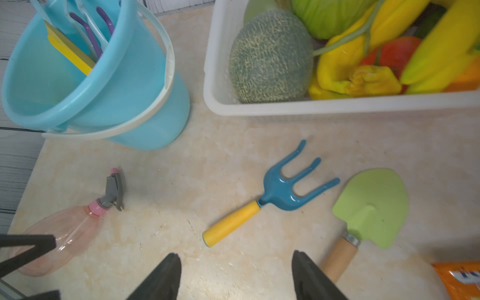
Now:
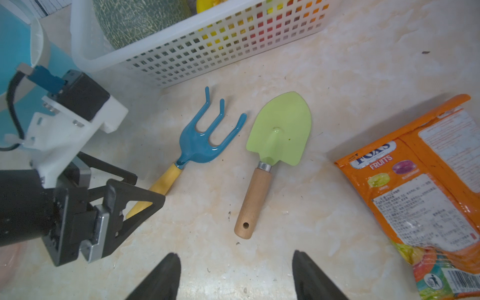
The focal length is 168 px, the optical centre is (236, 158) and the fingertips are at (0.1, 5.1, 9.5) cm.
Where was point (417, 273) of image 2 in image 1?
out of view
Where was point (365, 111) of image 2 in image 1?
[472, 218]
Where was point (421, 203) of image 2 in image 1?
out of view
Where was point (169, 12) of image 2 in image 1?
[302, 78]
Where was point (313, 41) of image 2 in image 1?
[424, 125]
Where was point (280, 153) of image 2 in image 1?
[370, 231]
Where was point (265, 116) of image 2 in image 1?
[359, 187]
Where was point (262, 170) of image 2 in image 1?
[349, 242]
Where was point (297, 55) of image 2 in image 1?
[403, 133]
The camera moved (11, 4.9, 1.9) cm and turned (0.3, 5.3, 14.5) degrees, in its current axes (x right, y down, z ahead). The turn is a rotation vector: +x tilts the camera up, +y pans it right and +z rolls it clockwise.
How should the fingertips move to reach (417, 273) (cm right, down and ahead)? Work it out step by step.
Same point in image 1: out of view, so can't triangulate
Estimated depth ≈ 15.4 cm
Right of the camera ≈ 16.7 cm
Down from the camera ≈ 9.8 cm
From the fingertips = (right, down, depth) - fingertips = (16.7, 9.8, 15.4) - (0.1, 5.1, 9.5) = (16.6, 4.7, 5.9) cm
Between the fingers? no
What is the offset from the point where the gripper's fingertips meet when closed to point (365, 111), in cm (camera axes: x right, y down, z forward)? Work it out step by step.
Same point in image 1: (472, 218)
Lens distortion: small
Corrected for the turn = (472, 218) rotated by (-0.3, -5.3, -14.5) degrees = (438, 160)
Parallax in x = 438 - 365 = 73 px
Pixels from centre = 438 - 236 = 202 px
Depth = (focal length · move right - pixels from centre · move ahead) / parallax = (168 · 11 - 202 · 1.9) / 73 = (1848 - 383.8) / 73 = 1464.2 / 73 = 20.1 cm
Right of the camera ≈ 15.5 cm
Down from the camera ≈ -5.3 cm
From the fingertips = (right, down, depth) - fingertips = (15.5, -5.3, 20.1) - (0.1, 5.1, 9.5) = (15.4, -10.4, 10.6) cm
Between the fingers? no
